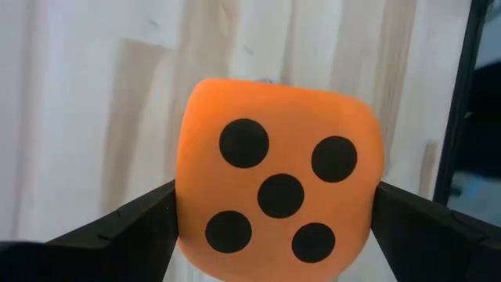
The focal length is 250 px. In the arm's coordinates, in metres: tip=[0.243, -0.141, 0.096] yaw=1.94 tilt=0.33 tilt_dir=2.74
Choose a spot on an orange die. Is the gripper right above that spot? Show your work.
Orange die: at (280, 161)
Going straight down, the gripper lands at: (276, 187)
Offset right in the picture ≈ -0.004 m
Offset up in the picture ≈ 0.014 m
Picture right, in the arm's axes = (cos(yaw), sin(yaw)) = (cos(1.94), sin(1.94)) = (-0.361, 0.933)
Picture up, in the arm's axes = (-sin(yaw), cos(yaw)) = (-0.933, -0.361)
Move = offset right × picture right + offset up × picture up = -0.004 × (-0.361, 0.933) + 0.014 × (-0.933, -0.361) = (-0.012, -0.009) m
Goal = tip + move = (0.243, -0.141) + (-0.012, -0.009) = (0.231, -0.150) m
Distance to move = √((-0.012)² + (-0.009)²) = 0.015 m
Lined up (within 0.02 m)? 0.015 < 0.02, so yes
